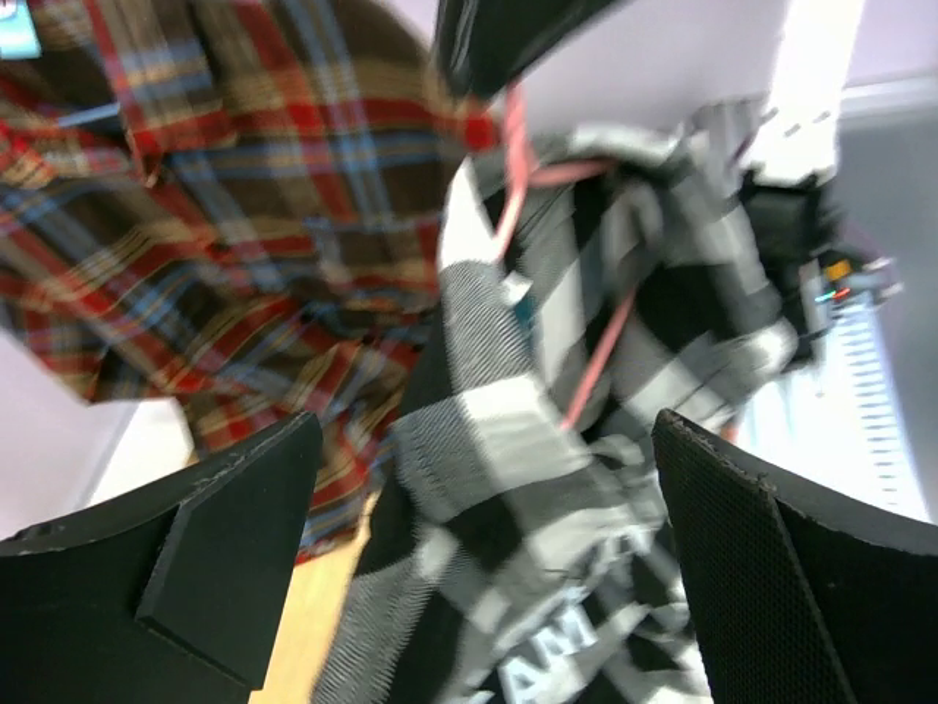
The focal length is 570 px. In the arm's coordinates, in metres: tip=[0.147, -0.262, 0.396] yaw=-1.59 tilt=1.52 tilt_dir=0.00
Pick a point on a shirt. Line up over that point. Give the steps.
Shirt: pixel (220, 248)
Where the gripper would land: (480, 426)
Error right in the image ≈ -0.253 m
Error up in the image ≈ 0.262 m
Image right, in the arm's axes = (cos(yaw), sin(yaw)) = (cos(-1.59), sin(-1.59)) = (-0.019, -1.000)
Image up, in the arm's axes = (-sin(yaw), cos(yaw)) = (1.000, -0.019)
Move = error right × image right + error up × image up = -0.253 × (-0.019, -1.000) + 0.262 × (1.000, -0.019) = (0.267, 0.248) m
New position = tip + move = (0.147, -0.262) + (0.267, 0.248) = (0.414, -0.014) m
Length of the move = √(0.267² + 0.248²) = 0.364 m
Lined up before moving (within 0.02 m)? 0.364 ≥ 0.02, so no
